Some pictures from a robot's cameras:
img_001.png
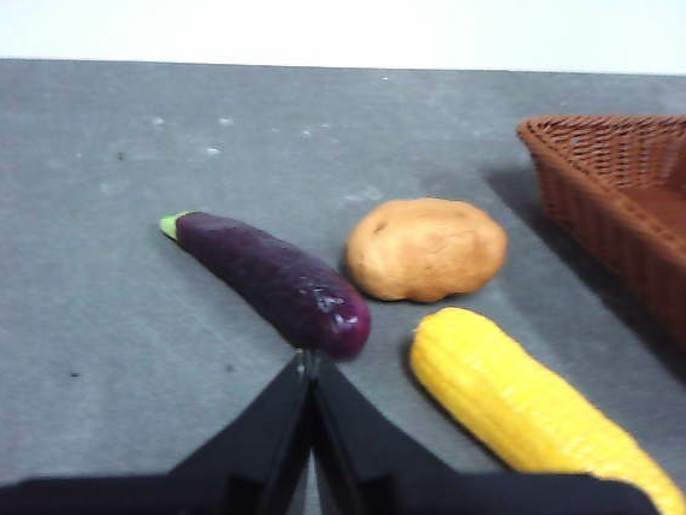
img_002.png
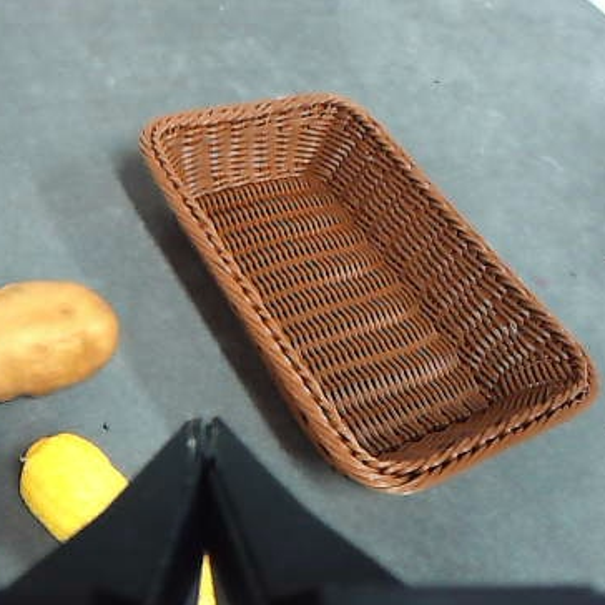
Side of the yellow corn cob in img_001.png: right.
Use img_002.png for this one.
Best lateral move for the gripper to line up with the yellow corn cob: left.
